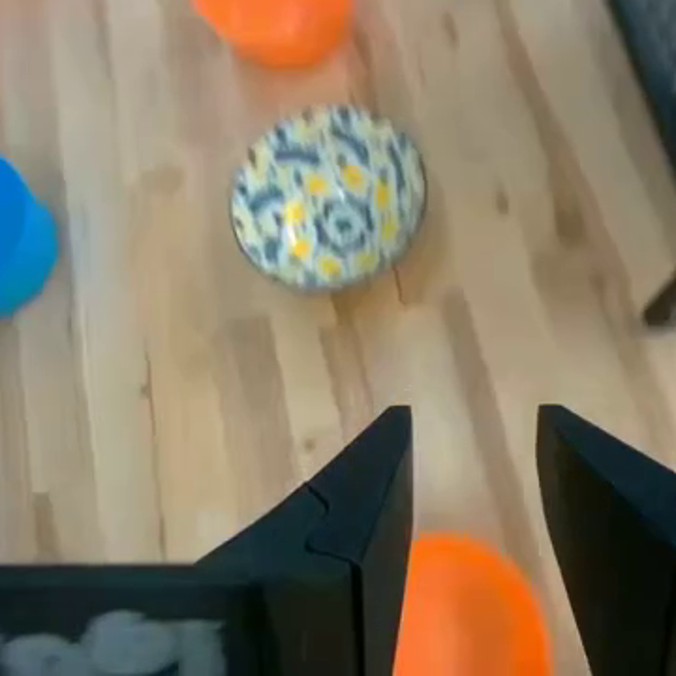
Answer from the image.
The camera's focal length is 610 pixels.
teleop check: sideways distance from claw to the patterned bowl at x=327, y=205? Answer in inches. Roughly is fine. Digits only. Positive means right. Answer: -3
Should the gripper go up or down in the onboard camera view so it's aimed squarely at the orange bowl at x=474, y=629? Answer: down
How deep is the orange bowl at x=474, y=629 relative to the fingertips, in the gripper's pointing direction? Answer in inches. Roughly is fine. Digits only. Answer: 7
How far does the hand need to go straight ahead to be even with the patterned bowl at x=327, y=205? Answer in inches. Roughly is fine. Digits only. Answer: 13
